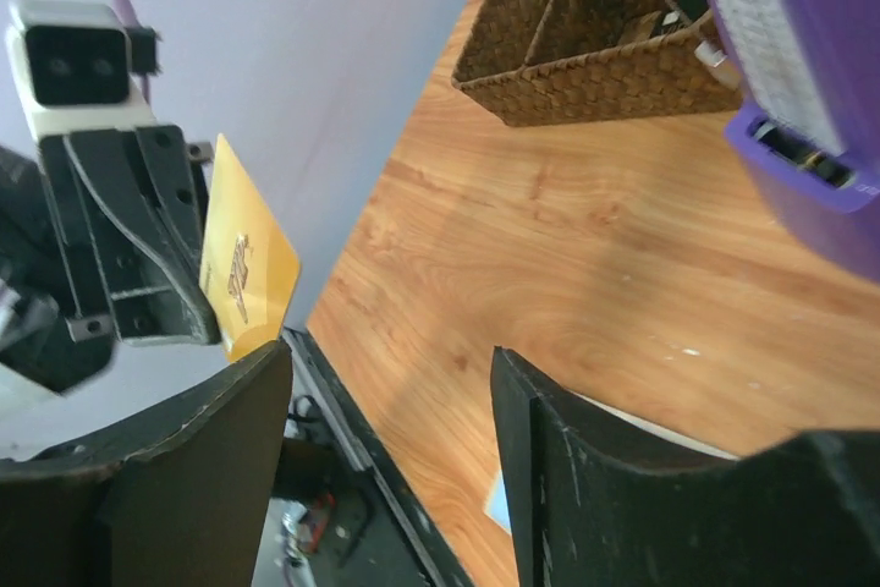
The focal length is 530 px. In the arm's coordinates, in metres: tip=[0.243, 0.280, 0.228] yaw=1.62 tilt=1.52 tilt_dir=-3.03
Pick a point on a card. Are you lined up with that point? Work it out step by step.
Card: at (248, 262)
Going straight down, the gripper lands at: (733, 483)
Gap right in the image: about -0.022 m
Gap up in the image: about 0.028 m
Image right, in the arm's axes = (cos(yaw), sin(yaw)) = (cos(1.62), sin(1.62)) = (-0.049, 0.999)
Image up, in the arm's axes = (-sin(yaw), cos(yaw)) = (-0.999, -0.049)
Move = gap right * image right + gap up * image up = -0.022 * (-0.049, 0.999) + 0.028 * (-0.999, -0.049) = (-0.027, -0.023) m
Target = tip + move = (0.243, 0.280) + (-0.027, -0.023) = (0.216, 0.257) m
Length of the move = sqrt((-0.027)^2 + (-0.023)^2) = 0.035 m
Lined up (within 0.02 m)? 0.035 >= 0.02, so no
